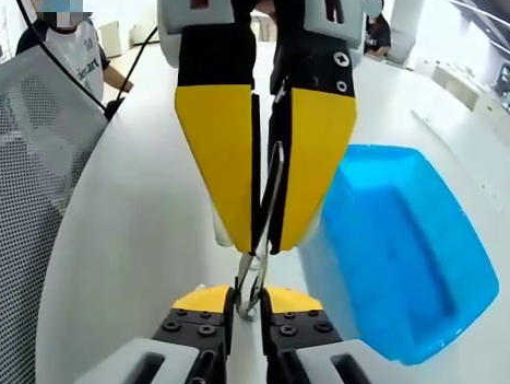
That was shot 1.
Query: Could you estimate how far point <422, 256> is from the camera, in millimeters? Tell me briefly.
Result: About 166 mm.
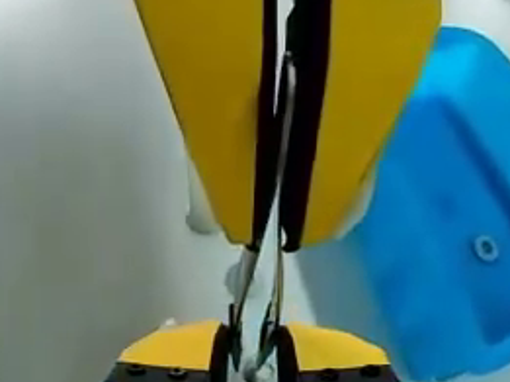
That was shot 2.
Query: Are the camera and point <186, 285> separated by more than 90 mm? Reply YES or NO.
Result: YES
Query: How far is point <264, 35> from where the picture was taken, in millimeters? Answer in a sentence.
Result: It's about 58 mm away.
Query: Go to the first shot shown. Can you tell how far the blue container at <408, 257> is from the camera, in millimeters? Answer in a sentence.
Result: The camera is 166 mm from the blue container at <408, 257>.
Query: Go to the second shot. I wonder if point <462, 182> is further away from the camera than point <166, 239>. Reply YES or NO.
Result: YES
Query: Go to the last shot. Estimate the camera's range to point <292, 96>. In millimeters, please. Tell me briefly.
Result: 66 mm, roughly.
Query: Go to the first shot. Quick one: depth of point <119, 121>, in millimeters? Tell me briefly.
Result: 274 mm or so.
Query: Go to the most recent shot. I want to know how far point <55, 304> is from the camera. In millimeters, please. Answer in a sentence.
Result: It's about 148 mm away.
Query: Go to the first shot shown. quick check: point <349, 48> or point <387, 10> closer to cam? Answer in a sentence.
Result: That would be point <349, 48>.
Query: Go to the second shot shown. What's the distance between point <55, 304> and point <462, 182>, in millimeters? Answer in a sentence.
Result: I'd say 205 mm.
